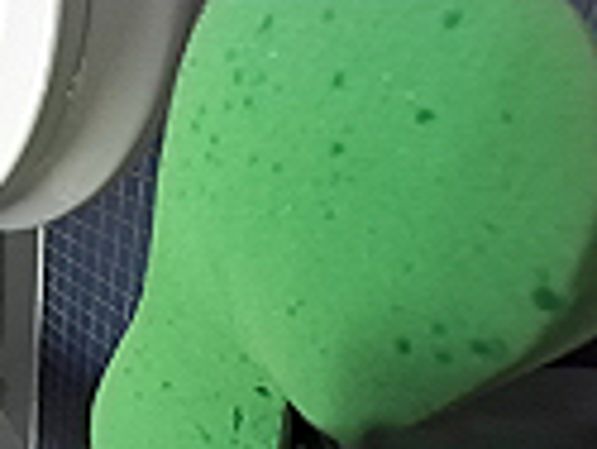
(1) Which is nearer to us in this shot, point (102, 327) or point (31, 422)?
Solution: point (102, 327)
(2) Point (117, 255) — depth in millimeters? Digits only.
Solution: 890
(3) What is the distance between the camera and point (74, 284) in millimeters? Digits only.
Solution: 984
(4) Need depth of point (54, 279) from the camera. (in millimeters) Digits only.
Solution: 1023
(5) Quick check: how far is point (16, 279) from point (31, 422) in millimeters? Digits only.
Solution: 494
